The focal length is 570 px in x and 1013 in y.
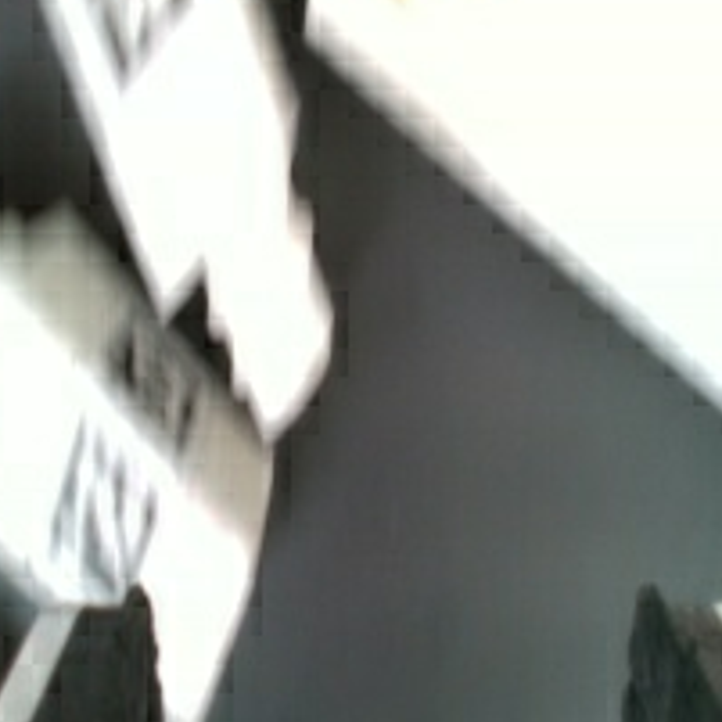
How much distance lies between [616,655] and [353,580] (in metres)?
0.078

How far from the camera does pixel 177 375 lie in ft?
0.465

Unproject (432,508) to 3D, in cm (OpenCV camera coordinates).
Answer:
(2.0, 2.3, 16.0)

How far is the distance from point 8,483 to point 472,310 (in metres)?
0.112

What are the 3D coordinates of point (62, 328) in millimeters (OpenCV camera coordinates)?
(-65, -4, 123)

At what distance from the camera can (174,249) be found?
0.384 ft

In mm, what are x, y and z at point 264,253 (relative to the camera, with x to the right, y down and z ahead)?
(-20, -13, 119)

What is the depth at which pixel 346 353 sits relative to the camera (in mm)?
151

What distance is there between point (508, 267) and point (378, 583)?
0.202 feet

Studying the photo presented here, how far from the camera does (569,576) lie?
0.536 feet

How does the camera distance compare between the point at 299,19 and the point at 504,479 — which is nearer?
the point at 299,19

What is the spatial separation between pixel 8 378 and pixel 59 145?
0.038 m

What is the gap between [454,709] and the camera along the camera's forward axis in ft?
0.560

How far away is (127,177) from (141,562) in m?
0.049

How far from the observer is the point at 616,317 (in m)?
0.150

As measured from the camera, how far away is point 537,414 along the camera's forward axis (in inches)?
6.10

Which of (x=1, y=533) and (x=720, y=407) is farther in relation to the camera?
(x=720, y=407)

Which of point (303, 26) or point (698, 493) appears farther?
point (698, 493)

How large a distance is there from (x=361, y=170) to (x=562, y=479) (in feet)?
0.241

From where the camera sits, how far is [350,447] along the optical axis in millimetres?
156

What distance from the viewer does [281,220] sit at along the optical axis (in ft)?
0.387
